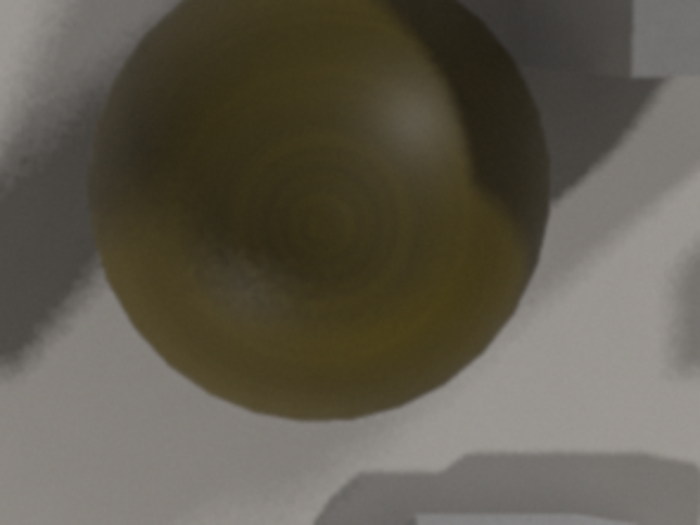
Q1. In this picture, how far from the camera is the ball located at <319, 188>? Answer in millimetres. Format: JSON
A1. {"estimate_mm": 90}

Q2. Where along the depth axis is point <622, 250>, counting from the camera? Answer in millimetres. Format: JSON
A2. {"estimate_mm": 133}

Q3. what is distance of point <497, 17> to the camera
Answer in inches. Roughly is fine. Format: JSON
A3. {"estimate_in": 5}

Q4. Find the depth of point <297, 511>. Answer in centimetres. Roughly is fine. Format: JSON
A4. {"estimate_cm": 14}

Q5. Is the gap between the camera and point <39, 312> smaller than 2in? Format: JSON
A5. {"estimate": false}

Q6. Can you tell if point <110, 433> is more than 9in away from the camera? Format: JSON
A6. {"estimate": false}

